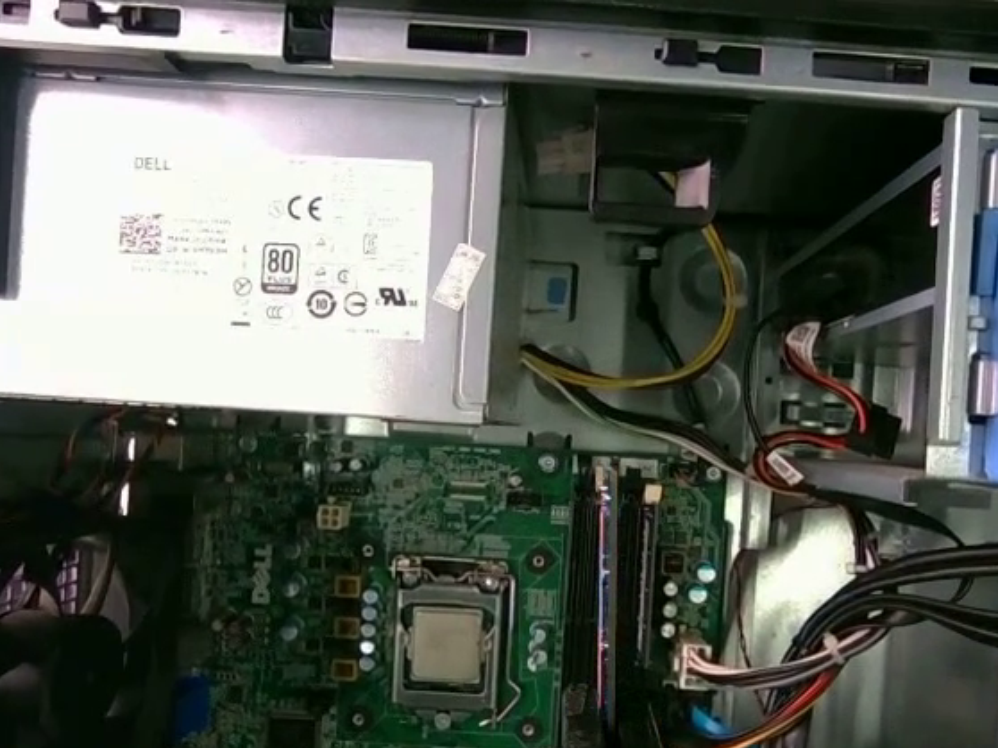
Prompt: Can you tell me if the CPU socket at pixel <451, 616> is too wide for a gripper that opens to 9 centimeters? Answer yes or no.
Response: No.

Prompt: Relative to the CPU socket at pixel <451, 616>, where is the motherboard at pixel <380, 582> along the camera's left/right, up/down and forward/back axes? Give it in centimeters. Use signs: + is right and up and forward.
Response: -3.2, 1.4, 0.5

